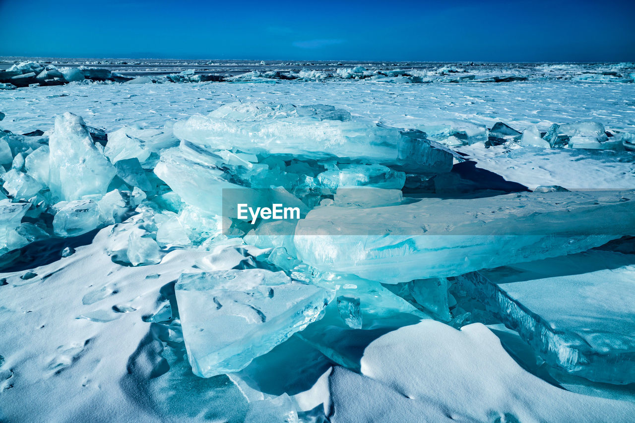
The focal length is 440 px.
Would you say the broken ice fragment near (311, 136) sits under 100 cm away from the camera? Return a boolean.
false
